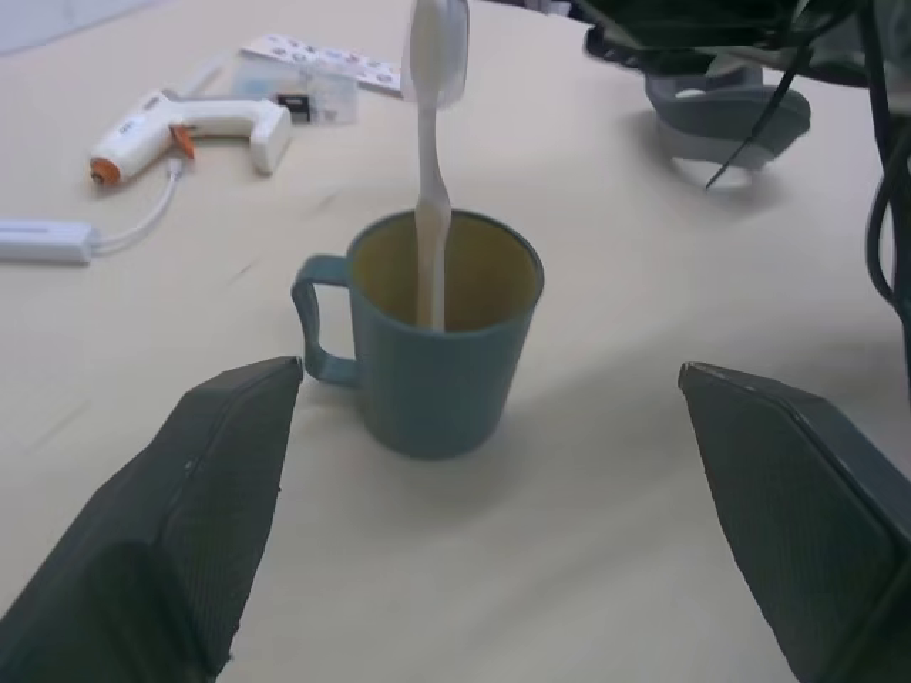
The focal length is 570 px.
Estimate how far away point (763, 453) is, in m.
0.08
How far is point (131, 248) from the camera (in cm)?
35.3
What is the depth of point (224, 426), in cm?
6.9
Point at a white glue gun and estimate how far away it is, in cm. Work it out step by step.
Pixel: (165, 120)
Endpoints: (102, 139), (291, 127)
Span in the image = sqrt((291 - 102)**2 + (139 - 127)**2) = 189 px
True span ~ 12.9 cm
Depth = focal length * true span / span in the image = 570 * 12.9 / 189 = 38.9 cm
